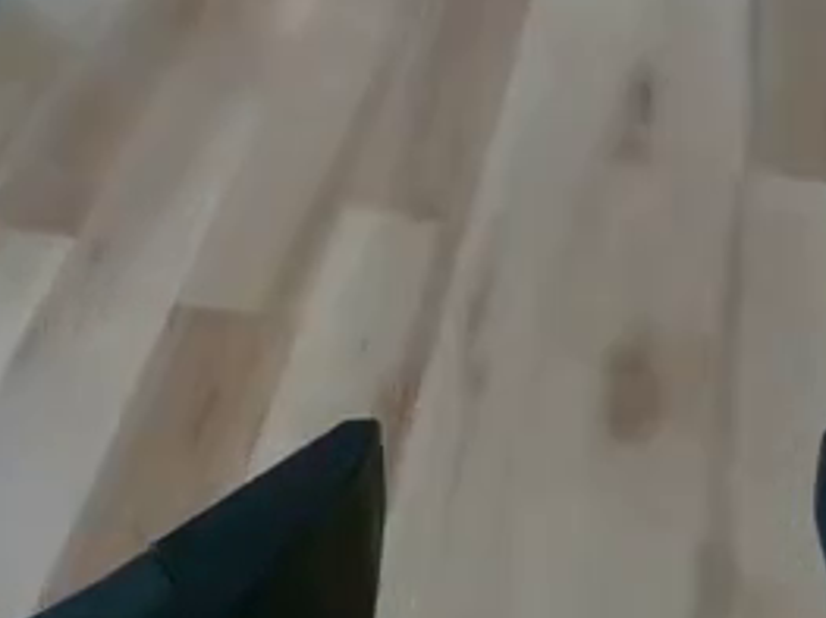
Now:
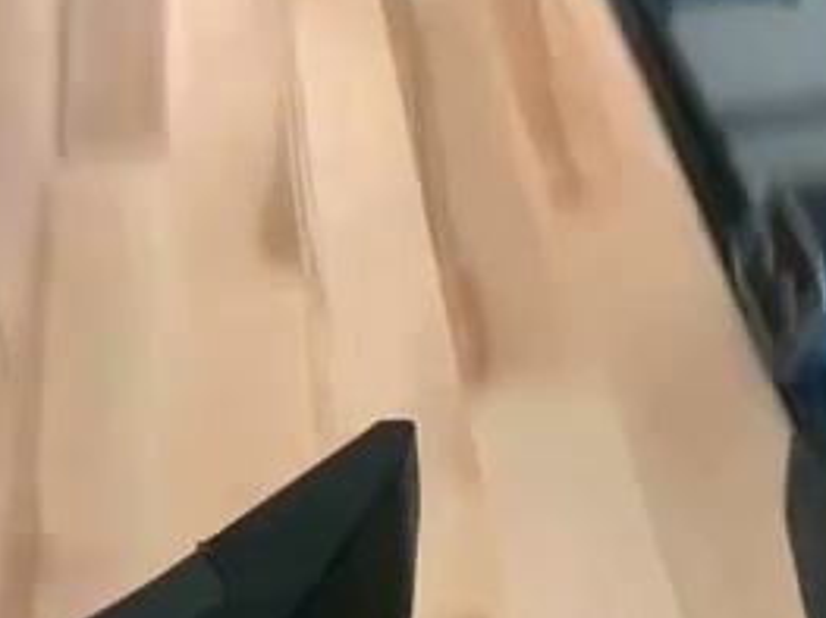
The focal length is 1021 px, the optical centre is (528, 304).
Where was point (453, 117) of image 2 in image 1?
out of view
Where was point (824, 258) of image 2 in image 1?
out of view
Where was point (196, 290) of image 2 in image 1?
out of view
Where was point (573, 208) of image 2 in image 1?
out of view
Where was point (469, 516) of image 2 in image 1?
out of view
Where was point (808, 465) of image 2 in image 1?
on the gripper
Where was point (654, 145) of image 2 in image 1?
out of view
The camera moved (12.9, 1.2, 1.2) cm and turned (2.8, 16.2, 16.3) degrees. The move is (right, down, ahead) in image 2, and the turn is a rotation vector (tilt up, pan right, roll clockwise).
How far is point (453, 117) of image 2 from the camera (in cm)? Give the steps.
In image 1: out of view, so can't triangulate
Estimated depth ≈ 38.5 cm
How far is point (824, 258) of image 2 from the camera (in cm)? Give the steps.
In image 1: out of view, so can't triangulate
Estimated depth ≈ 27.7 cm
